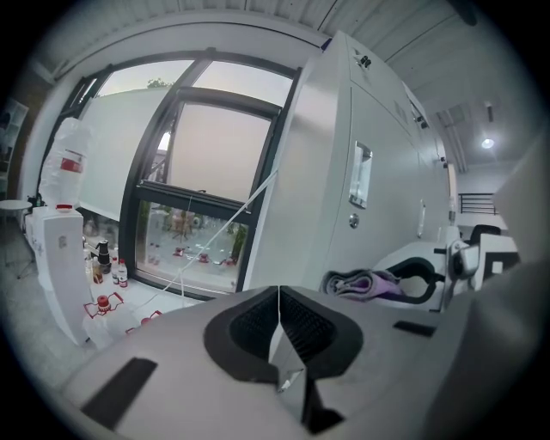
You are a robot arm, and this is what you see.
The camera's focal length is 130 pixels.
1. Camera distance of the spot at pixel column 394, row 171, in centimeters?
Roughly 20.1 cm.
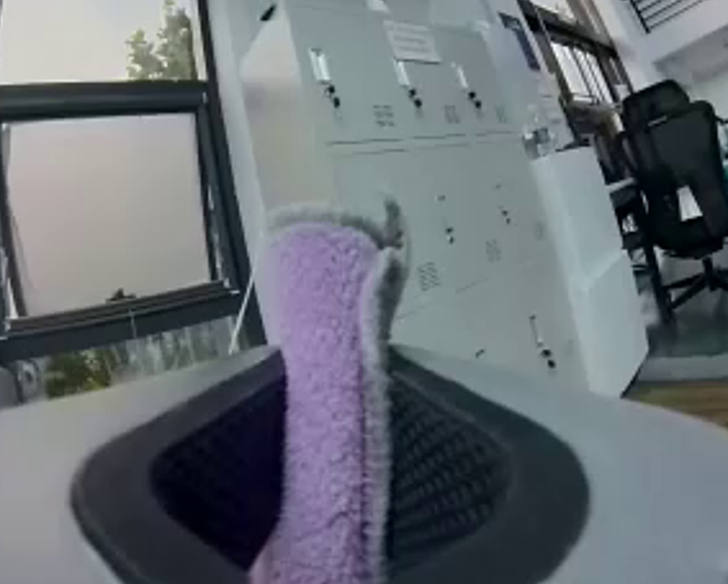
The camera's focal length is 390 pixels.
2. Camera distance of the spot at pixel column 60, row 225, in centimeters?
Roughly 121.1 cm.
